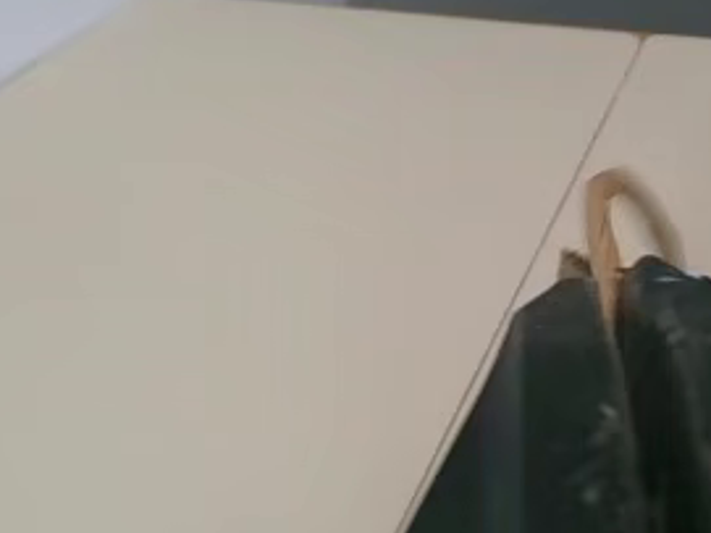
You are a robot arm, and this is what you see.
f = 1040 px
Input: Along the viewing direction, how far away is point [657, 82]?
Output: Around 58.0 cm.
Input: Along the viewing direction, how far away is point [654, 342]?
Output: Around 7.5 cm.
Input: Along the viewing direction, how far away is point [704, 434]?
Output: Around 6.4 cm.
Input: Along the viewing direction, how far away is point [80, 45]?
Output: Around 73.5 cm.
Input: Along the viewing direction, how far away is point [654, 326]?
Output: Around 7.6 cm.
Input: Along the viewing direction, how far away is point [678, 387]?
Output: Around 6.8 cm.
